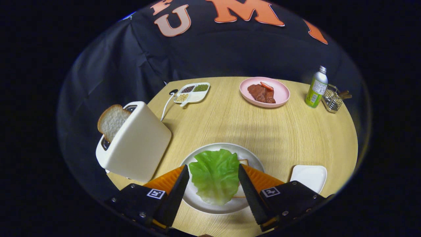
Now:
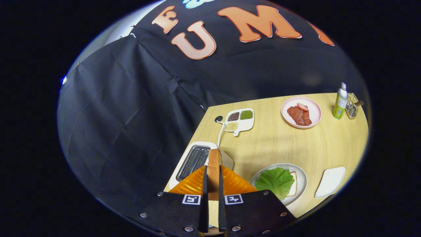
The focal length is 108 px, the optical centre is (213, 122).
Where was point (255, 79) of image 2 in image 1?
[222, 57]
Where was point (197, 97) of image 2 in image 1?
[162, 73]
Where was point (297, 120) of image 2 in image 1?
[257, 97]
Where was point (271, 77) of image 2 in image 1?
[239, 57]
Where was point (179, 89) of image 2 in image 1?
[146, 64]
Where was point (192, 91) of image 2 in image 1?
[158, 66]
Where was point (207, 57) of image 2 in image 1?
[179, 34]
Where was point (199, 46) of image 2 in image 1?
[175, 25]
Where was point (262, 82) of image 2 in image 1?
[228, 61]
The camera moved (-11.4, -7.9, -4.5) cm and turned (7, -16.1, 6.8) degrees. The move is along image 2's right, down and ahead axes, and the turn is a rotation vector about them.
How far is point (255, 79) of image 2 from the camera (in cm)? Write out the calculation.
Match in image 1: (222, 57)
Lens distortion: too large to triangulate
Depth ≈ 61.7 cm
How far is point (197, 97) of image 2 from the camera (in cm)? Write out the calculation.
Match in image 1: (162, 73)
Lens distortion: too large to triangulate
Depth ≈ 101.4 cm
